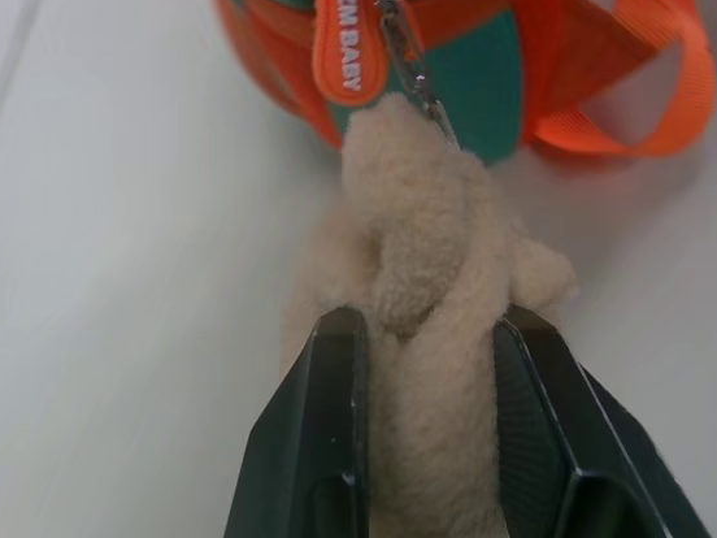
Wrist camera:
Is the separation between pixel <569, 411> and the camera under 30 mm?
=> no
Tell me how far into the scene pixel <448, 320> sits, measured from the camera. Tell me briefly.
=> Depth: 81 mm.
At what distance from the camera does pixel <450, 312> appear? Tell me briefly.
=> I'd say 82 mm.
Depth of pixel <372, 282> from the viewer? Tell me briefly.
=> Depth: 88 mm.
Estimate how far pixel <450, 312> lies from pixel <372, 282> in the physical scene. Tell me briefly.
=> They're about 15 mm apart.
